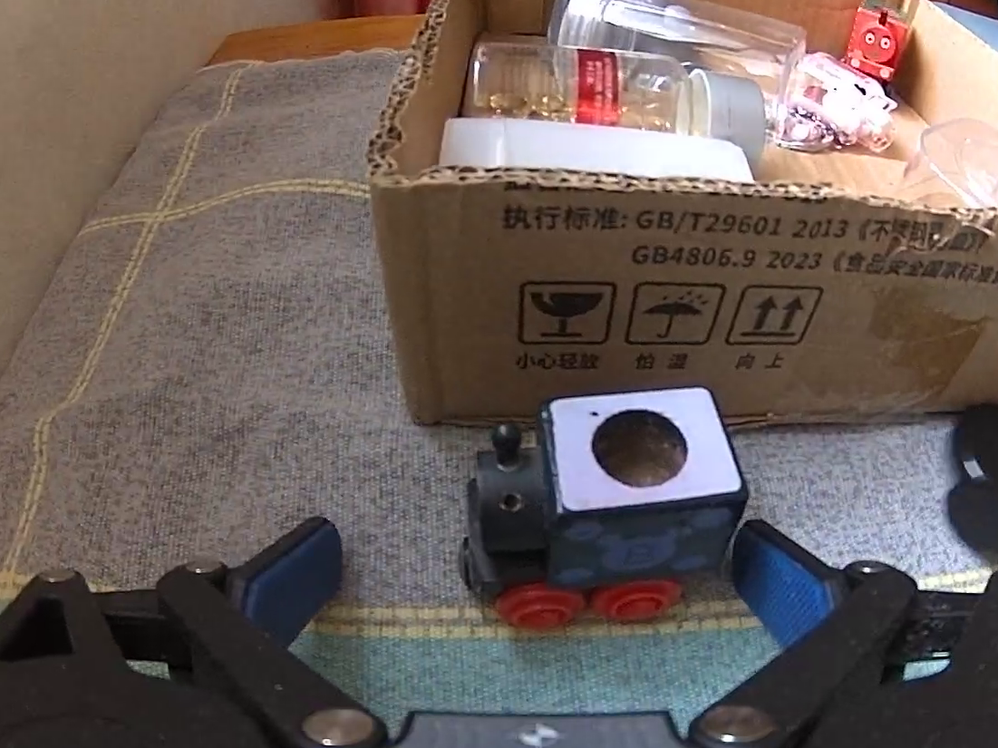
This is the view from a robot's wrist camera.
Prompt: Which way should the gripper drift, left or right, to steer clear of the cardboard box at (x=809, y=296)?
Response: Left.

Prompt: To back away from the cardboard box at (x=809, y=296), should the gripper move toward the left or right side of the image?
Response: Left.

